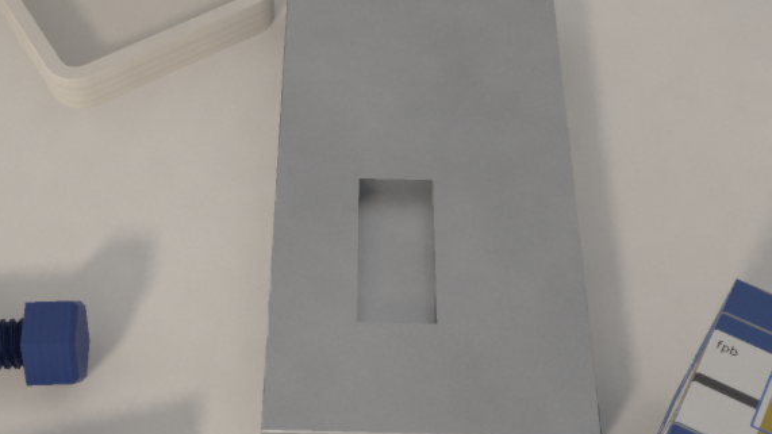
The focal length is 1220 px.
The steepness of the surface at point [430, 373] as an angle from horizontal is 0°.
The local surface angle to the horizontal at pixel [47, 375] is 60°.
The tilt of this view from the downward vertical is 35°.
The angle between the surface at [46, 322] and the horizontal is 0°.
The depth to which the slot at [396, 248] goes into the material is 0.8 centimetres.
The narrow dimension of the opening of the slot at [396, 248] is 2.4 centimetres.
